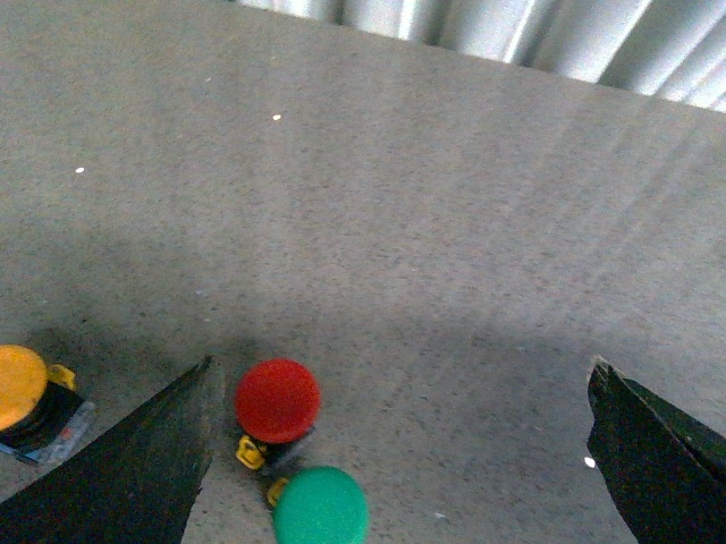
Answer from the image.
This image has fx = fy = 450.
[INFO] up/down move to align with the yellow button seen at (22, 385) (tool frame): down 60 millimeters
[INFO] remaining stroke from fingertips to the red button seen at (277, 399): 66 millimeters
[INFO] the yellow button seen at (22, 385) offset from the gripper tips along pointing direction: 59 millimeters
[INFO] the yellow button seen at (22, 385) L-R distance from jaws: left 148 millimeters
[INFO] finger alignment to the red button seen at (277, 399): left 46 millimeters, down 74 millimeters
